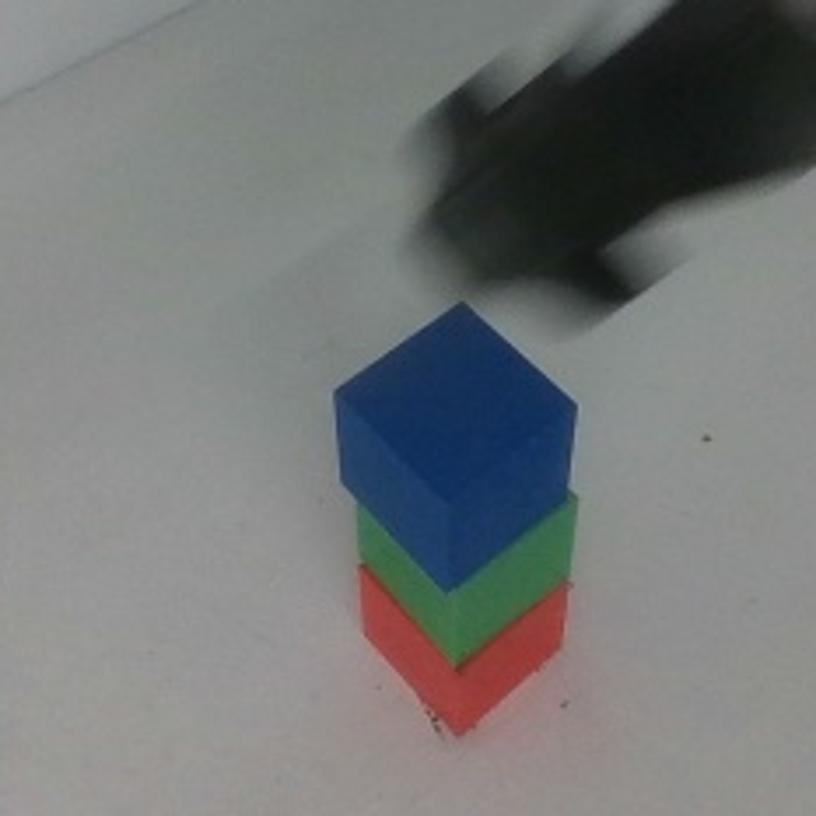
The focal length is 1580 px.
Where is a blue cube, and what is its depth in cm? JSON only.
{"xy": [453, 411], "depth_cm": 44.5}
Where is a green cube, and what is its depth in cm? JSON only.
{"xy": [460, 618], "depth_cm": 47.9}
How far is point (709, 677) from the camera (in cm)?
55.5
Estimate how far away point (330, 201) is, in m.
0.721
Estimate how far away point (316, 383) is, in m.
0.650
